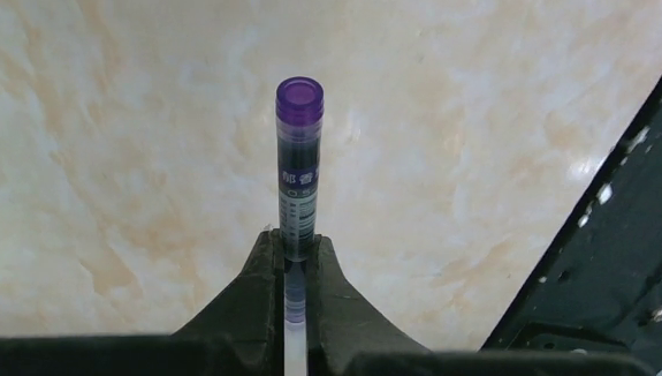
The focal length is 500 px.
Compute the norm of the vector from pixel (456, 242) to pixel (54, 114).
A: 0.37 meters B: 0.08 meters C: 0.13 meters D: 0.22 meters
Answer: D
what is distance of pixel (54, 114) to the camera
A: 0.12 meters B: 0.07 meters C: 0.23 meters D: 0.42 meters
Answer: C
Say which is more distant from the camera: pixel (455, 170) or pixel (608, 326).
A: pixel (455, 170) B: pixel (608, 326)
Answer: B
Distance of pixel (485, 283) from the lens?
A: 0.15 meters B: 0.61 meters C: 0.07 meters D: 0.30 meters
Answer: D
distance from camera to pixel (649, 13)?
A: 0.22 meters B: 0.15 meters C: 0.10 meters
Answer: A
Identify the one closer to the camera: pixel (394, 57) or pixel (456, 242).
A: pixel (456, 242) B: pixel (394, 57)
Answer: B
